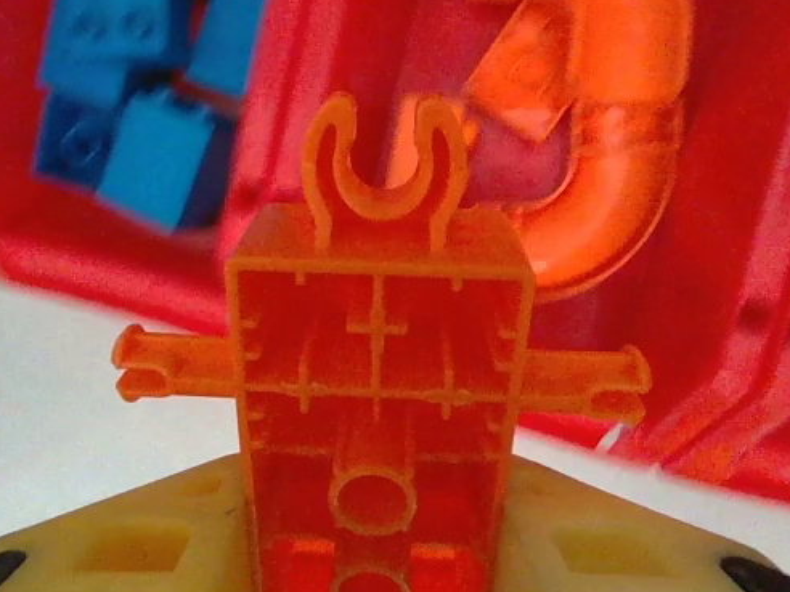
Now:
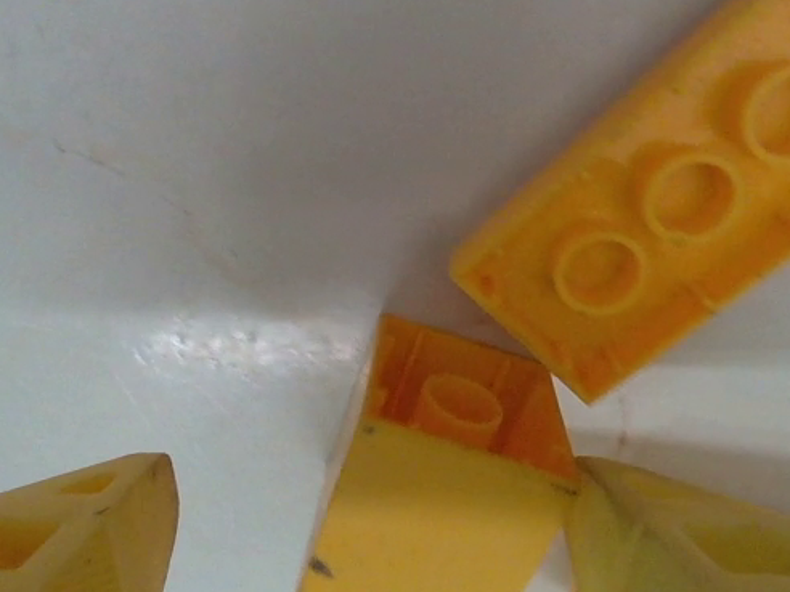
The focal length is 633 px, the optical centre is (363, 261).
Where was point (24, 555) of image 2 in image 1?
on the gripper
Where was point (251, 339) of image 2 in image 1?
out of view
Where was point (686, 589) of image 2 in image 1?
on the gripper
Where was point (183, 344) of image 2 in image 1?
out of view
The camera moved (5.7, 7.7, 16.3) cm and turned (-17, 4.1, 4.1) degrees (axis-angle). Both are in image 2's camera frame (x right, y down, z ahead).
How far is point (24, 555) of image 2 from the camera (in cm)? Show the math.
Match in image 1: it moves with the camera, so can't triangulate
Estimated depth ~ 7.3 cm
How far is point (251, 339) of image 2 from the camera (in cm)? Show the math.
Match in image 1: out of view, so can't triangulate
Estimated depth ~ 11.7 cm
